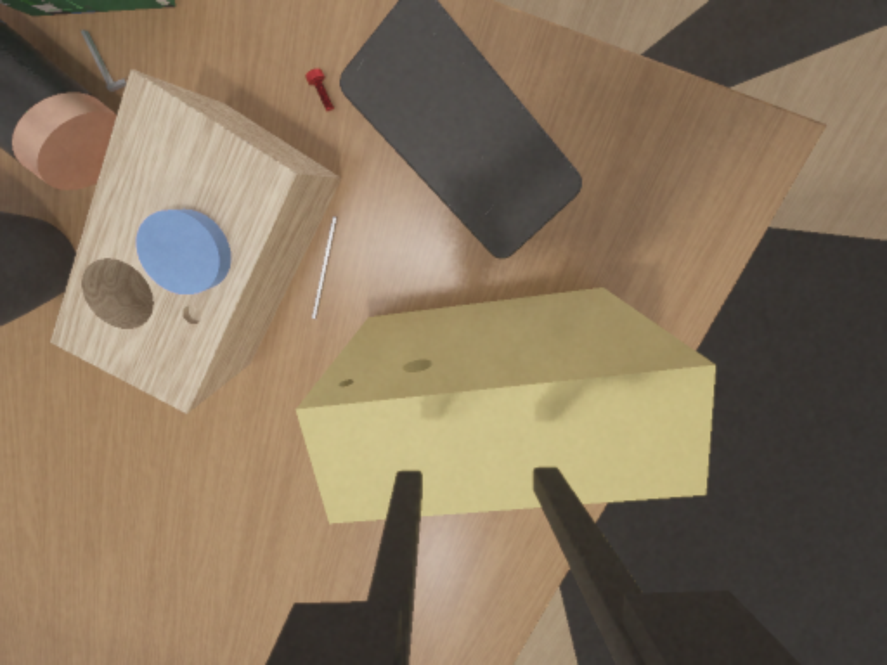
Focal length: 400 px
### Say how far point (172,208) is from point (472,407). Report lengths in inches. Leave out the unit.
7.4

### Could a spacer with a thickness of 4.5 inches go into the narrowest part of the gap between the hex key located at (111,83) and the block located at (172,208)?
nope

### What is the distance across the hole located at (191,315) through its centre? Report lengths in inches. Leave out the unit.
0.4

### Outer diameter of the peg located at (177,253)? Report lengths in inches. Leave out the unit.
1.7

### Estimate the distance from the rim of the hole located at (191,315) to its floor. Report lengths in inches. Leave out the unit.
0.2

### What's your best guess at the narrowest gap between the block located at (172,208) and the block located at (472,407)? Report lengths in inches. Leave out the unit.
2.5

